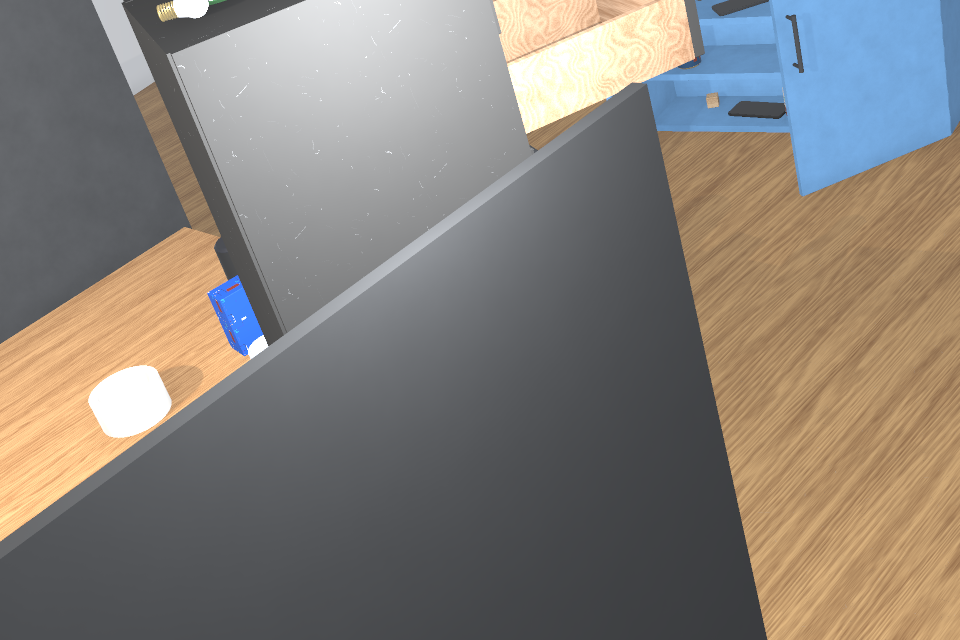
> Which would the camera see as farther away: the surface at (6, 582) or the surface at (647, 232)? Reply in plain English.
Farther: the surface at (647, 232)
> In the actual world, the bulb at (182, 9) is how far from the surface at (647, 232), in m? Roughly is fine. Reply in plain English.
approx 0.5 metres
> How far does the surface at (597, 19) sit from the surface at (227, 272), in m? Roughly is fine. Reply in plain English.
Straight line: 0.7 metres.
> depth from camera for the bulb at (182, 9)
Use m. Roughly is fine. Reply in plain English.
1.2 metres from the camera.
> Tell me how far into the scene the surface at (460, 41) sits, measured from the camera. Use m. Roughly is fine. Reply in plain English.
It's 1.3 metres away.
